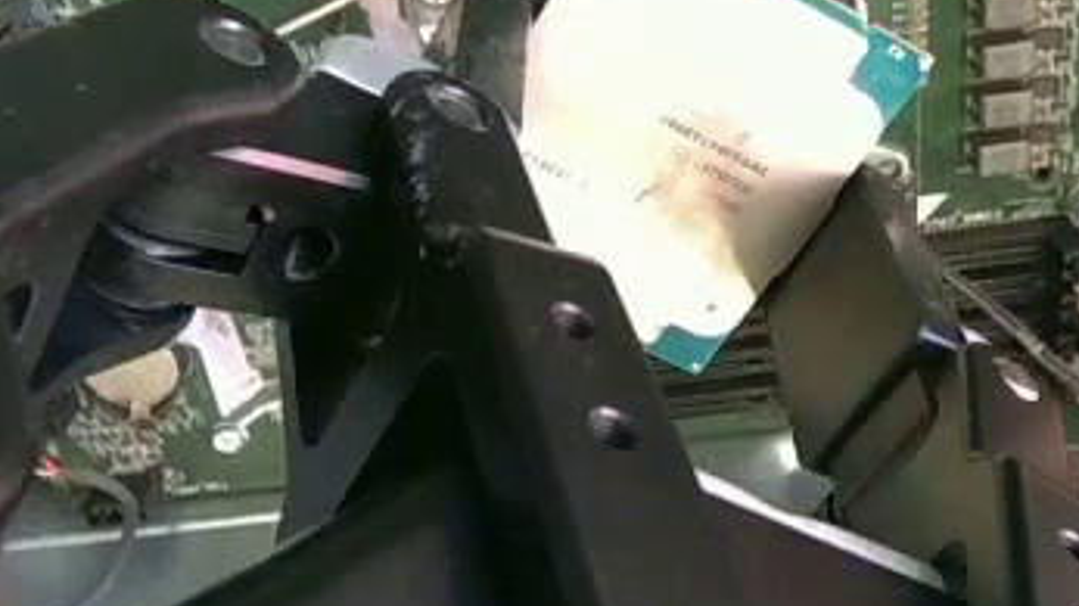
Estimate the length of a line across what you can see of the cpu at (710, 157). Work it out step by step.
Real size ≈ 4.1 cm
Edges: (529, 47), (819, 223)
Size in pixels = √((819 − 529)² + (223 − 47)²) = 339 px
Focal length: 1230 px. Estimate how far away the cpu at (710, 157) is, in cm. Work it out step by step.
Distance from the camera = focal length × real size ÷ size in pixels = 1230 × 4.1 ÷ 339 = 14.9 cm
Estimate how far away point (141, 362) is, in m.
0.259
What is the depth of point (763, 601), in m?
0.082
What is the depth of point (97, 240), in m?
0.099
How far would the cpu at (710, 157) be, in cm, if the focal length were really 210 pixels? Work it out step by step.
Distance from the camera = focal length × real size ÷ size in pixels = 210 × 4.1 ÷ 339 = 2.5 cm
